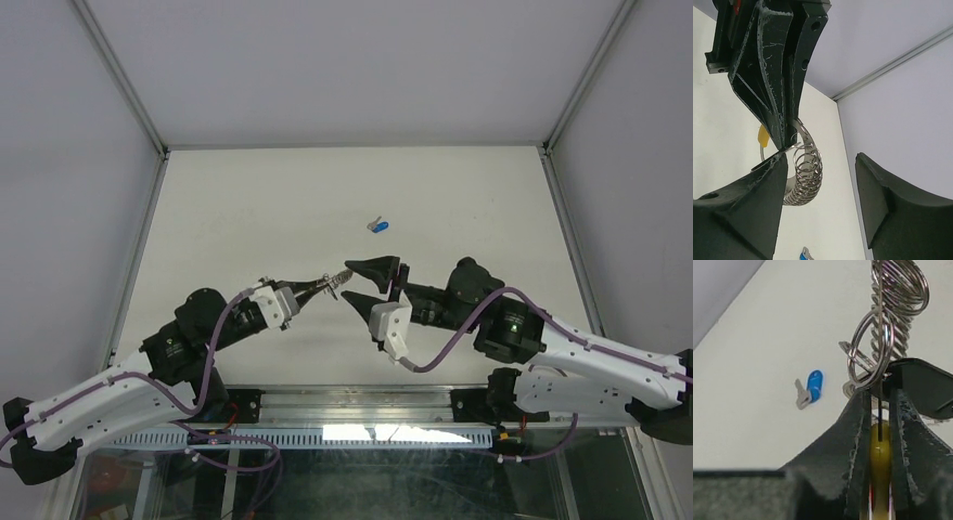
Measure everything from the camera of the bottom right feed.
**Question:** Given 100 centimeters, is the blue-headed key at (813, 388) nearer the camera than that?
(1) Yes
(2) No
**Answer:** (1) Yes

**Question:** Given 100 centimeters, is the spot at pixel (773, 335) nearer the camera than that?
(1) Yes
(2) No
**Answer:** (1) Yes

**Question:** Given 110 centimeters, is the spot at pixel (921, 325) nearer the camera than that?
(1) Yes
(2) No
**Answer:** (1) Yes

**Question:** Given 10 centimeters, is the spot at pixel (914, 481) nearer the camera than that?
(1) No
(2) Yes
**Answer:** (2) Yes

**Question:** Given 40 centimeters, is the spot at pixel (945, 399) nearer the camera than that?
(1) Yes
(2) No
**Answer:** (1) Yes

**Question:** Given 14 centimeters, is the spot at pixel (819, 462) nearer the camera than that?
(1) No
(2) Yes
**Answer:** (2) Yes

